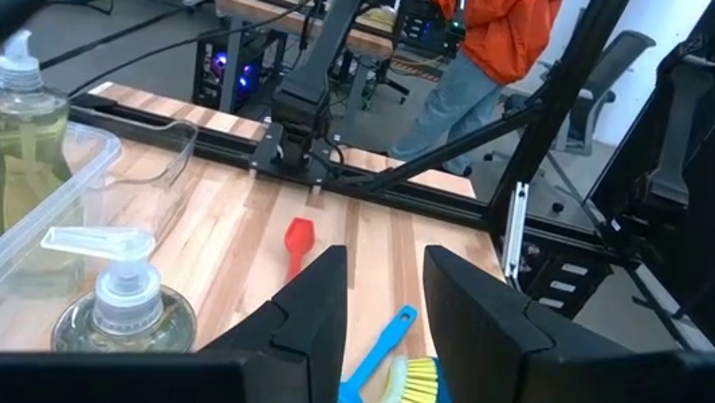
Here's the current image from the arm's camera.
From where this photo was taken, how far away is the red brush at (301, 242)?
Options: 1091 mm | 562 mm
562 mm
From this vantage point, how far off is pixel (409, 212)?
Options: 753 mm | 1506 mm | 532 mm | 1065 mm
753 mm
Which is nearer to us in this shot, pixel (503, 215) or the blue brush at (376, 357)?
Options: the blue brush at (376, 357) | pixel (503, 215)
the blue brush at (376, 357)
